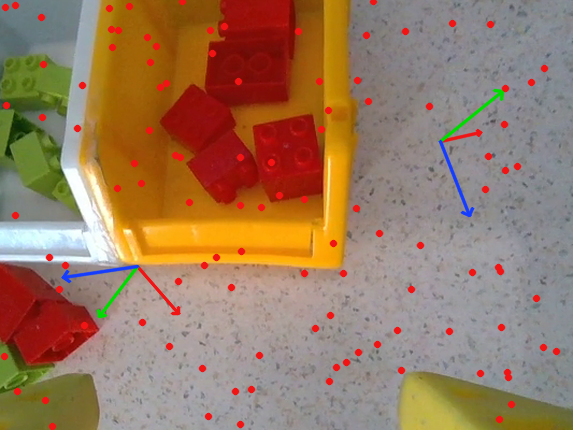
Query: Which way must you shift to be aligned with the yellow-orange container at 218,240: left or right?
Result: Left.
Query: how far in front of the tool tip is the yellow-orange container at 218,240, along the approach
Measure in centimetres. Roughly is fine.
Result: 12 cm.
